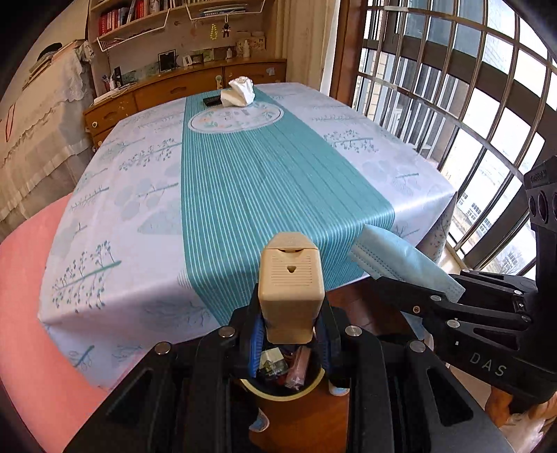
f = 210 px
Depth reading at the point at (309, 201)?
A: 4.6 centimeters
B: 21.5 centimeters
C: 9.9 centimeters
B
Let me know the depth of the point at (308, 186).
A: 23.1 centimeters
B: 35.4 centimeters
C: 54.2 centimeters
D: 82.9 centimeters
A
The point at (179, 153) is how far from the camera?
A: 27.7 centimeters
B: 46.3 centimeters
A
